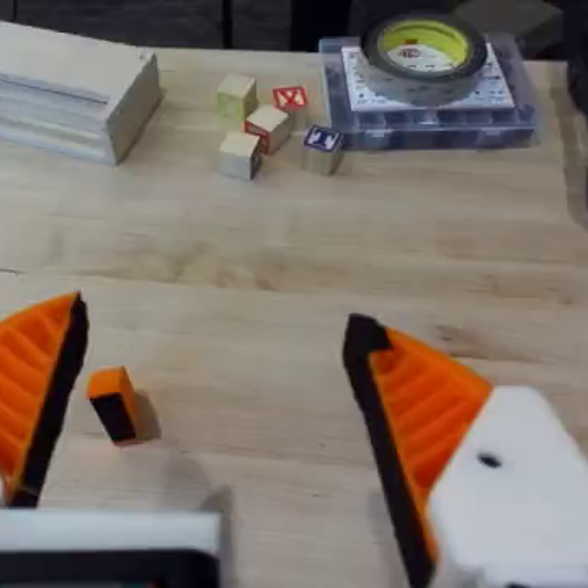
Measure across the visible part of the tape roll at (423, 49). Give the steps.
Real size: about 10.5 cm
Edge pixels: (366, 59), (485, 59)
Size in pixels = 485 - 366 = 119 px
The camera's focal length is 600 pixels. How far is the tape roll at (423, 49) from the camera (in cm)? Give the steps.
Distance from the camera = focal length * real size / size in pixels = 600 * 10.5 / 119 = 52.9 cm
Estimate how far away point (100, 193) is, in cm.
55.1
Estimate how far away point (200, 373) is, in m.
0.445
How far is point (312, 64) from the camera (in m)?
0.639
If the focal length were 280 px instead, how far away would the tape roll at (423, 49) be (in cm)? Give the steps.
Distance from the camera = focal length * real size / size in pixels = 280 * 10.5 / 119 = 24.7 cm
